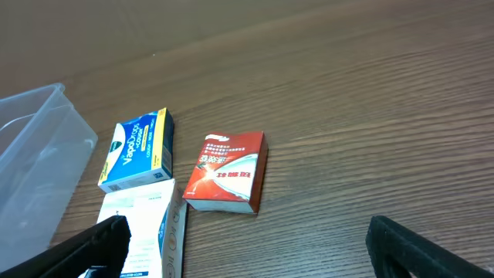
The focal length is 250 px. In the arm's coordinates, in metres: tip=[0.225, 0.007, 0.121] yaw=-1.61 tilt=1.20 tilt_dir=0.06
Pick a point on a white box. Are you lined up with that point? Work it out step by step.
White box: at (143, 227)
Where the gripper would land if it went straight down: below the picture
Offset right in the picture ≈ -0.121 m
Offset up in the picture ≈ 0.055 m
Picture right, in the arm's axes = (cos(yaw), sin(yaw)) = (cos(-1.61), sin(-1.61)) = (-0.039, -0.999)
Picture up, in the arm's axes = (-sin(yaw), cos(yaw)) = (0.999, -0.039)
Move = offset right × picture right + offset up × picture up = -0.121 × (-0.039, -0.999) + 0.055 × (0.999, -0.039) = (0.060, 0.119) m
Goal = tip + move = (0.225, 0.007) + (0.060, 0.119) = (0.285, 0.126) m
Distance to move = √(0.060² + 0.119²) = 0.133 m
Lined up (within 0.02 m)? 0.133 ≥ 0.02, so no
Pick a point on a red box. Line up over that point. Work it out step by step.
Red box: at (228, 171)
Where the gripper would land if it went straight down: below the picture
Offset right in the picture ≈ -0.045 m
Offset up in the picture ≈ 0.110 m
Picture right, in the arm's axes = (cos(yaw), sin(yaw)) = (cos(-1.61), sin(-1.61)) = (-0.039, -0.999)
Picture up, in the arm's axes = (-sin(yaw), cos(yaw)) = (0.999, -0.039)
Move = offset right × picture right + offset up × picture up = -0.045 × (-0.039, -0.999) + 0.110 × (0.999, -0.039) = (0.112, 0.041) m
Goal = tip + move = (0.225, 0.007) + (0.112, 0.041) = (0.337, 0.048) m
Distance to move = √(0.112² + 0.041²) = 0.119 m
Already lined up (within 0.02 m)? 0.119 ≥ 0.02, so no
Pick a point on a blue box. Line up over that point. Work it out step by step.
Blue box: at (138, 148)
Where the gripper would land if it went straight down: below the picture
Offset right in the picture ≈ -0.167 m
Offset up in the picture ≈ 0.166 m
Picture right, in the arm's axes = (cos(yaw), sin(yaw)) = (cos(-1.61), sin(-1.61)) = (-0.039, -0.999)
Picture up, in the arm's axes = (-sin(yaw), cos(yaw)) = (0.999, -0.039)
Move = offset right × picture right + offset up × picture up = -0.167 × (-0.039, -0.999) + 0.166 × (0.999, -0.039) = (0.172, 0.160) m
Goal = tip + move = (0.225, 0.007) + (0.172, 0.160) = (0.397, 0.167) m
Distance to move = √(0.172² + 0.160²) = 0.235 m
Already lined up (within 0.02 m)? 0.235 ≥ 0.02, so no
